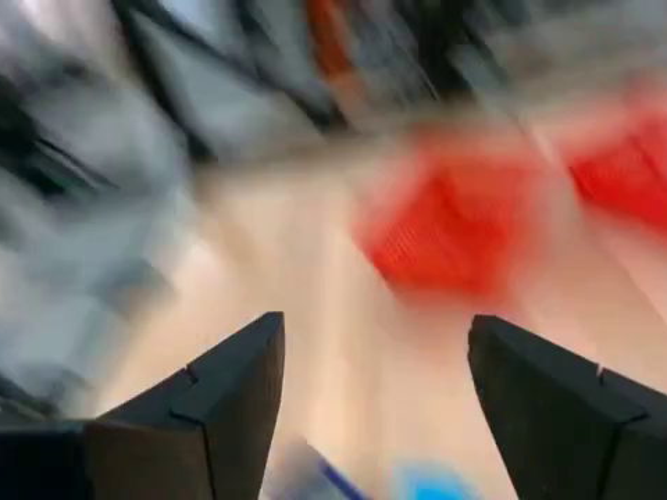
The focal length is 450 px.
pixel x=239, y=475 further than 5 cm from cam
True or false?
true
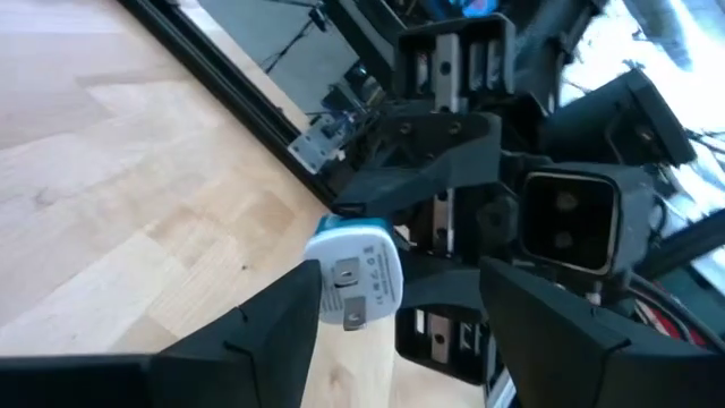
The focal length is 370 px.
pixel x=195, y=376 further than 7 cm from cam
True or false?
false
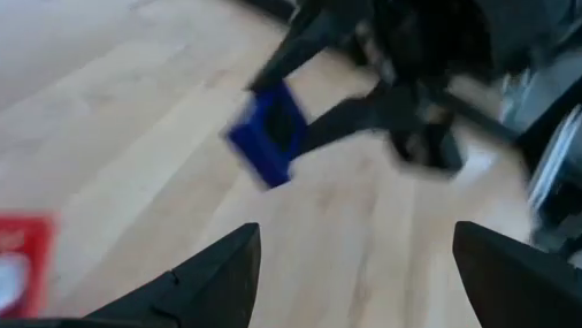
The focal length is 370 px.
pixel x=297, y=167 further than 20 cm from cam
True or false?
true
